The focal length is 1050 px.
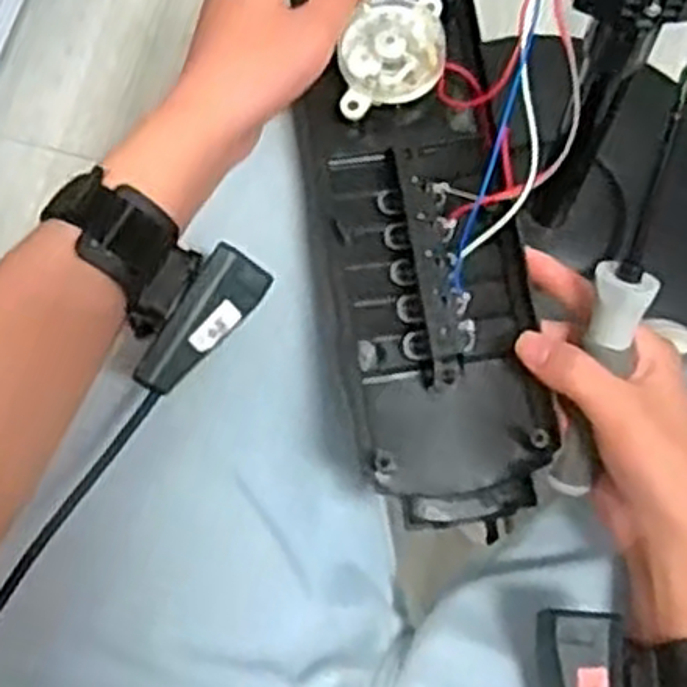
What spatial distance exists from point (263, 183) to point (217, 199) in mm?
25

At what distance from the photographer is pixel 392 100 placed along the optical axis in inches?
19.22

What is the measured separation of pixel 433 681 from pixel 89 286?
0.232 m

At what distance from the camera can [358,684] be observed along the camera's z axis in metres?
0.485

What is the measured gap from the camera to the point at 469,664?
1.614ft

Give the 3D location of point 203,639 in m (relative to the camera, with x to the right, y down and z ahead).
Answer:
(-0.062, 0.129, 0.485)

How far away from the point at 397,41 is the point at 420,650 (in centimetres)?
28.0

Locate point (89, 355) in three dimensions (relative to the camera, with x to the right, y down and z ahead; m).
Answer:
(-0.101, 0.004, 0.424)

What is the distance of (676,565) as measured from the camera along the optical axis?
45.4cm

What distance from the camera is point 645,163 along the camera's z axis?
99.8 centimetres

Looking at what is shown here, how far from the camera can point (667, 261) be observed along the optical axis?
3.398ft

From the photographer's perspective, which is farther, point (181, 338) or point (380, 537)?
point (380, 537)

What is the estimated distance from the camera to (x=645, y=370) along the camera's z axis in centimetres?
47.2

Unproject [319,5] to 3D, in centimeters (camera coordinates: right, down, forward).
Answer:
(-1.1, -15.4, 46.3)

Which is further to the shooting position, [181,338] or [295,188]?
[295,188]

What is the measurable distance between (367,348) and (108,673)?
17.8cm

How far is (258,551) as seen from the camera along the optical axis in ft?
1.646

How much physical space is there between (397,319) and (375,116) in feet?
0.340

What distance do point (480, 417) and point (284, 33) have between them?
0.194 m

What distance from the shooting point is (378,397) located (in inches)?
19.10

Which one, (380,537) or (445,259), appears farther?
(380,537)
